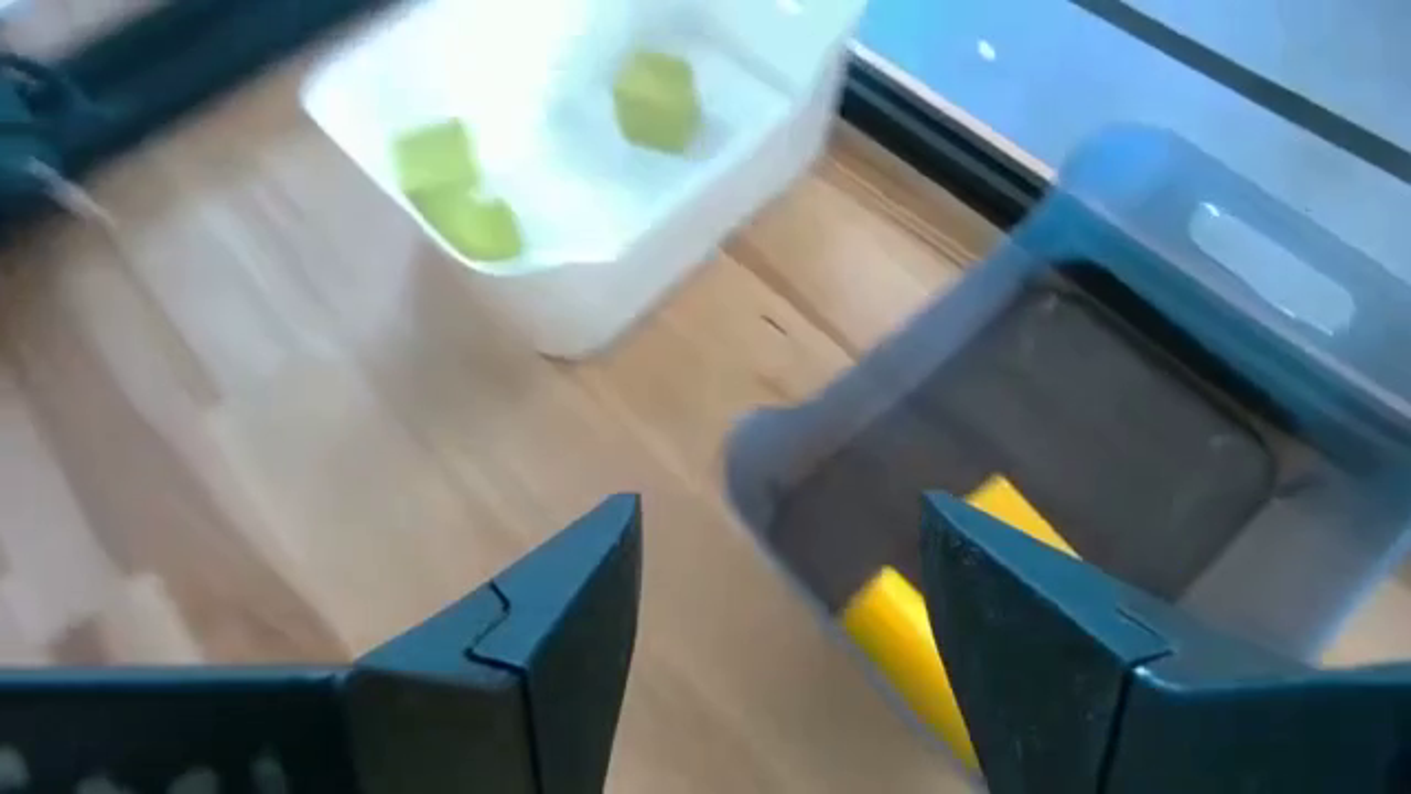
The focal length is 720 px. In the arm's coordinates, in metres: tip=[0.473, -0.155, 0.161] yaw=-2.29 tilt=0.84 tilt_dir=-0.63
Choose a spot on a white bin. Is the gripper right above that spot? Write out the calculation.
White bin: pixel (578, 164)
Going straight down, the gripper lands at: (793, 660)
Offset right in the image ≈ -0.096 m
Offset up in the image ≈ 0.235 m
Image right, in the arm's axes = (cos(yaw), sin(yaw)) = (cos(-2.29), sin(-2.29)) = (-0.659, -0.752)
Image up, in the arm's axes = (-sin(yaw), cos(yaw)) = (0.752, -0.659)
Move = offset right × image right + offset up × image up = -0.096 × (-0.659, -0.752) + 0.235 × (0.752, -0.659) = (0.240, -0.083) m
Goal = tip + move = (0.473, -0.155) + (0.240, -0.083) = (0.713, -0.238) m
Length of the move = √(0.240² + (-0.083)²) = 0.254 m
Lined up (within 0.02 m)? 0.254 ≥ 0.02, so no
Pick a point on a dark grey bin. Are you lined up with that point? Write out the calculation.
Dark grey bin: pixel (1147, 398)
Going straight down, the gripper lands at: (793, 660)
Offset right in the image ≈ 0.150 m
Offset up in the image ≈ 0.100 m
Image right, in the arm's axes = (cos(yaw), sin(yaw)) = (cos(-2.29), sin(-2.29)) = (-0.659, -0.752)
Image up, in the arm's axes = (-sin(yaw), cos(yaw)) = (0.752, -0.659)
Move = offset right × image right + offset up × image up = 0.150 × (-0.659, -0.752) + 0.100 × (0.752, -0.659) = (-0.024, -0.179) m
Goal = tip + move = (0.473, -0.155) + (-0.024, -0.179) = (0.449, -0.334) m
Length of the move = √((-0.024)² + (-0.179)²) = 0.181 m
Lined up (within 0.02 m)? 0.181 ≥ 0.02, so no
